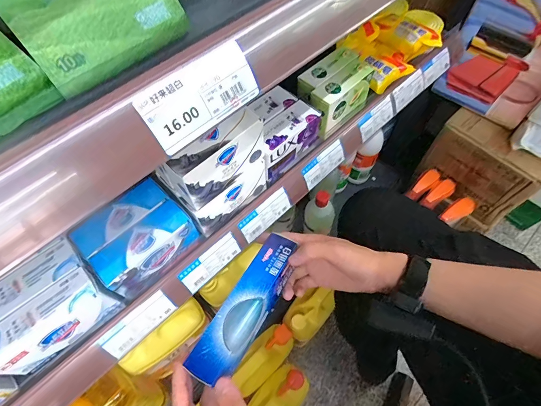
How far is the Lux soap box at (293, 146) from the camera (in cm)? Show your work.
Edges: (300, 100), (269, 184)
Actual span ≈ 11.3 cm
Apparent span = sqrt((300 - 269)^2 + (184 - 100)^2) = 90 px
Focal length ≈ 330 px
Distance from the camera = focal length * actual span / apparent span = 330 * 11.3 / 90 = 41.4 cm
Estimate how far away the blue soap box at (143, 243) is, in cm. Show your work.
Edges: (102, 284), (189, 216)
Actual span ≈ 11.7 cm
Apparent span = sqrt((189 - 102)^2 + (284 - 216)^2) = 110 px
Distance from the camera = focal length * actual span / apparent span = 330 * 11.7 / 110 = 35.1 cm
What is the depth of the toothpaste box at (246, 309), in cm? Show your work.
Edges: (293, 241), (199, 381)
Actual span ≈ 19.5 cm
Apparent span = sqrt((293 - 199)^2 + (381 - 241)^2) = 169 px
Distance from the camera = focal length * actual span / apparent span = 330 * 19.5 / 169 = 38.1 cm
